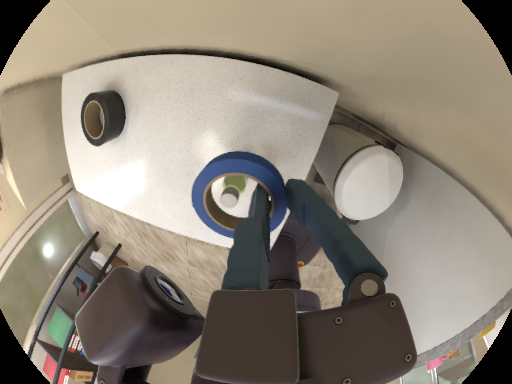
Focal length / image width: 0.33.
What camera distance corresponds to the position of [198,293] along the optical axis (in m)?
1.645

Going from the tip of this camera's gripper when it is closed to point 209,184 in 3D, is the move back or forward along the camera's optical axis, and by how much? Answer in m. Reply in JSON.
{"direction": "back", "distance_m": 0.025}

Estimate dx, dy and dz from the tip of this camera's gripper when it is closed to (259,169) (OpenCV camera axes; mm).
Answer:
(-12, -22, -38)

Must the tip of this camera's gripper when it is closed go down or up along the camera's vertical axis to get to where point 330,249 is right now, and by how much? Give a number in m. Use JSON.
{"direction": "down", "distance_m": 0.044}

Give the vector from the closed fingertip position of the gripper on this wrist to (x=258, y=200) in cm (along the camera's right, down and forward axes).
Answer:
(-1.3, 0.8, -4.5)

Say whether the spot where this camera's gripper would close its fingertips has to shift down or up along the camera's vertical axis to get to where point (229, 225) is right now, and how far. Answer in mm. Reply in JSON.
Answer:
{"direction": "down", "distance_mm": 43}

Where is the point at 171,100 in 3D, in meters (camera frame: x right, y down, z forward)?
(-0.146, -0.158, 0.238)

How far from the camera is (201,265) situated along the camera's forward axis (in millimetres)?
1283

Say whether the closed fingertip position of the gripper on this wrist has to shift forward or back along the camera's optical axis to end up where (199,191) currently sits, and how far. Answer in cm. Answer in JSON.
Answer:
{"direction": "back", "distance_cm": 1.9}

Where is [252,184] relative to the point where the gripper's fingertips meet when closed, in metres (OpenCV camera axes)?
(-0.022, -0.014, 0.115)

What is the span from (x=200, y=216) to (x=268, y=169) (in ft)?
0.344

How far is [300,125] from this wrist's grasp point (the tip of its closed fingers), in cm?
13.2

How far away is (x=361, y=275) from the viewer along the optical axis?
7.6 centimetres

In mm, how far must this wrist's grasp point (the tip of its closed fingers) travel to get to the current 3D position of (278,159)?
105

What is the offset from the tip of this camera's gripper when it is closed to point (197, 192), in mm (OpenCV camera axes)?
(-82, 1, -18)

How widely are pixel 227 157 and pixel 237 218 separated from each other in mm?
94

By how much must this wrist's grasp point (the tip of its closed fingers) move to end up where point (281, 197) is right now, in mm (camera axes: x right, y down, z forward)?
(12, 6, -23)

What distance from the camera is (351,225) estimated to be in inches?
29.48

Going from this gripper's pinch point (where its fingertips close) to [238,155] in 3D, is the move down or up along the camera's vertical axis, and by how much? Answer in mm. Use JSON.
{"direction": "up", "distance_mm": 37}

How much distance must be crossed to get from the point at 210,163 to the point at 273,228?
10.7 centimetres
